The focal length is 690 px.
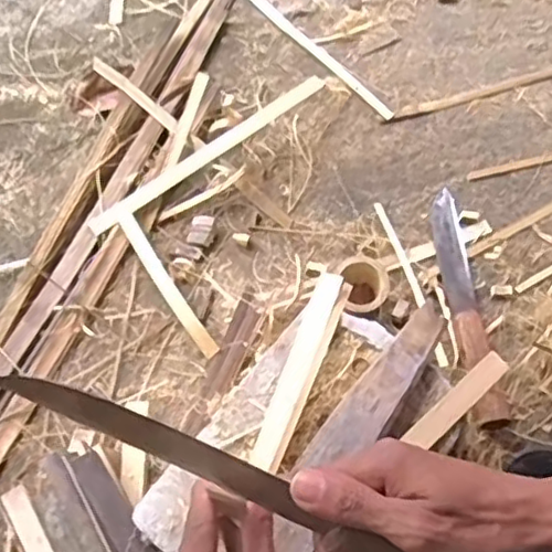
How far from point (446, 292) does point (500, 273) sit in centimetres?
7.0

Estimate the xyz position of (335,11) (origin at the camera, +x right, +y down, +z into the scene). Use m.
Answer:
(0.087, -0.384, 1.017)

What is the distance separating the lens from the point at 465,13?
100.0cm

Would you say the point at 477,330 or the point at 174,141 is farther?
the point at 174,141

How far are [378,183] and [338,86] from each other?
16.2cm

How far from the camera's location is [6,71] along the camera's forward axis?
1009mm

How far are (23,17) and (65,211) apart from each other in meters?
0.38

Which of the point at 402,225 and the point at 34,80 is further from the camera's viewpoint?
the point at 34,80

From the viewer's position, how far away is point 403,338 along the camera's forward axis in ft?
2.16

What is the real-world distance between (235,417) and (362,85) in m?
0.51

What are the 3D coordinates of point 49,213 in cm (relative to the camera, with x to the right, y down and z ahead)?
(-28.5, -7.8, 89.7)

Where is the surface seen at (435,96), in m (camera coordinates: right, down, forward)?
(0.217, -0.244, 0.940)

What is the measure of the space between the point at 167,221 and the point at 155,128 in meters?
0.13

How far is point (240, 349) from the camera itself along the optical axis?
756mm

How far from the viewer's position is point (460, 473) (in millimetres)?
337

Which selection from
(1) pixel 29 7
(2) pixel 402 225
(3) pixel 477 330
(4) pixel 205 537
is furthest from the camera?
(1) pixel 29 7

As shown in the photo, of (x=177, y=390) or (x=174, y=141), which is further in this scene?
(x=174, y=141)

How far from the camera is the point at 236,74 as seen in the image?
97.4 cm

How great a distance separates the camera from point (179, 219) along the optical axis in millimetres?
869

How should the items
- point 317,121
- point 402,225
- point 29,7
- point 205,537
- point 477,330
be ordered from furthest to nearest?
1. point 29,7
2. point 317,121
3. point 402,225
4. point 477,330
5. point 205,537

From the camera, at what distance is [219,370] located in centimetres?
75.3

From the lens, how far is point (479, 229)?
0.83m

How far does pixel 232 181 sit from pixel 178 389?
262mm
